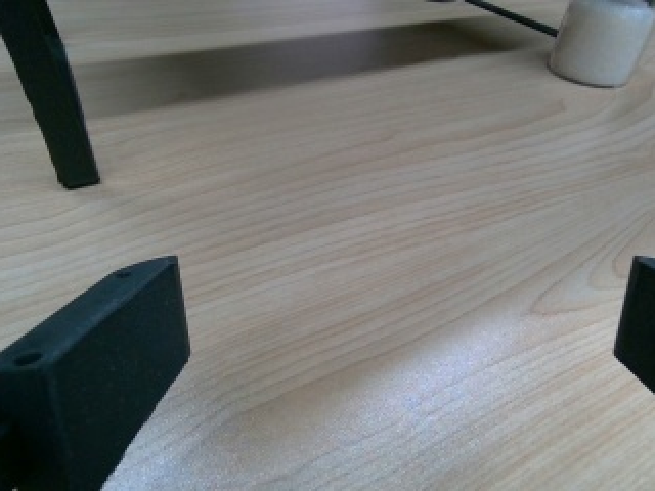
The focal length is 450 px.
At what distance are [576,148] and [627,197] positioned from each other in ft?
0.20

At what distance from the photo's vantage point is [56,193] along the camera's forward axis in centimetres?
25.3

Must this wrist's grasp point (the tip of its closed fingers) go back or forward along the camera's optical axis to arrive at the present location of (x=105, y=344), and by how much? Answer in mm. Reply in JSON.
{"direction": "back", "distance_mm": 44}

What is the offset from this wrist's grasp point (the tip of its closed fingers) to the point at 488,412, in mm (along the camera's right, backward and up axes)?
(43, -48, -54)

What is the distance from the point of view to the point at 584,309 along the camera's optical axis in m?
0.20

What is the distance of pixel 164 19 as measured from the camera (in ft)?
1.59

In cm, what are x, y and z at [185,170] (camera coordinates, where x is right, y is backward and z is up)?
(-8.5, -27.3, 4.5)

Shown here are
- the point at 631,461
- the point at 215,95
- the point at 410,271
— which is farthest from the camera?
the point at 215,95

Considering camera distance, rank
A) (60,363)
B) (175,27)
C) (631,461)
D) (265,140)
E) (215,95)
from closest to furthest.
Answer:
(60,363)
(631,461)
(265,140)
(215,95)
(175,27)

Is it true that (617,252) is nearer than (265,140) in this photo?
Yes

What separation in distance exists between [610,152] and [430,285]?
0.676ft

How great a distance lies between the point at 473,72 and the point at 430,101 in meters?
0.09

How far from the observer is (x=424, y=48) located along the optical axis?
455 mm

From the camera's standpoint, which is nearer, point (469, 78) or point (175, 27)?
point (469, 78)

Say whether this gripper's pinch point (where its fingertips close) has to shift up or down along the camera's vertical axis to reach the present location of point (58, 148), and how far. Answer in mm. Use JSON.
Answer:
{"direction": "up", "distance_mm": 57}

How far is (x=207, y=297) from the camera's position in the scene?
0.654 ft

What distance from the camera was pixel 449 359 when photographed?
178mm

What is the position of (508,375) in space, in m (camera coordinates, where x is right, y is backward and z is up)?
(0.072, -0.172, -0.052)

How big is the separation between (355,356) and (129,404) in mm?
114

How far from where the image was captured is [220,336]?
184 millimetres

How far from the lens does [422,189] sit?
0.874 ft

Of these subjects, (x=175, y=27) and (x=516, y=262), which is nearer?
(x=516, y=262)

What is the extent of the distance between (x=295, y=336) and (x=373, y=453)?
56 mm

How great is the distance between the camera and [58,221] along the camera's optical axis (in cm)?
23.5

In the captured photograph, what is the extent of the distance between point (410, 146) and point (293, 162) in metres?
0.08

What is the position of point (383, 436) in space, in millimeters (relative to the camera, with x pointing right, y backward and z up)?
(20, -154, -67)

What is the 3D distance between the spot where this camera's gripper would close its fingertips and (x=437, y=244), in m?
0.12
